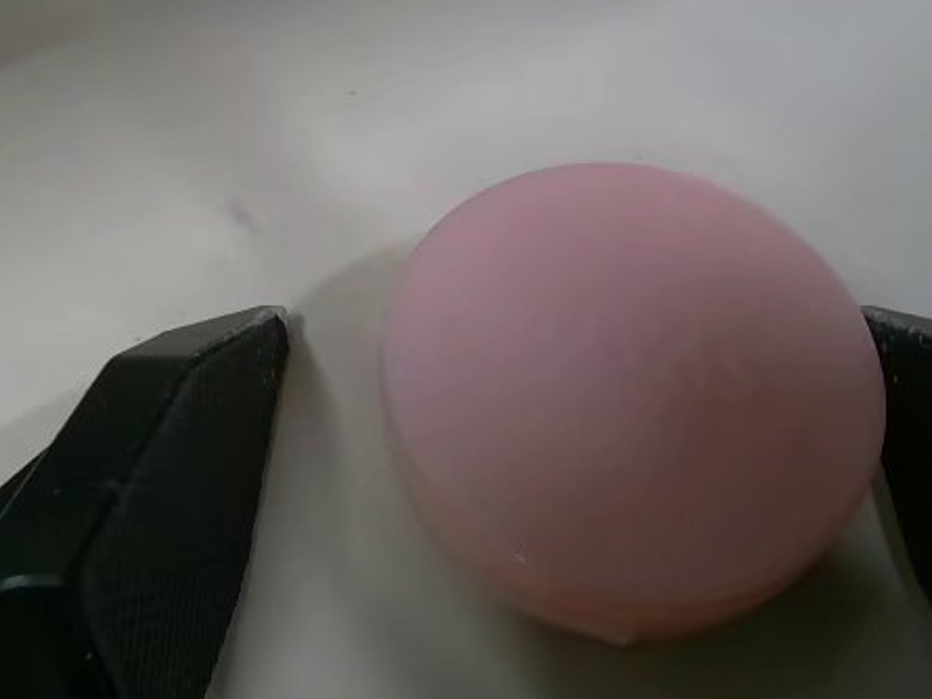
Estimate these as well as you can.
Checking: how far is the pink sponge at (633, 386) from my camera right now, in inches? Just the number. 3.2
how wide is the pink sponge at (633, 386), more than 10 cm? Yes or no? No.
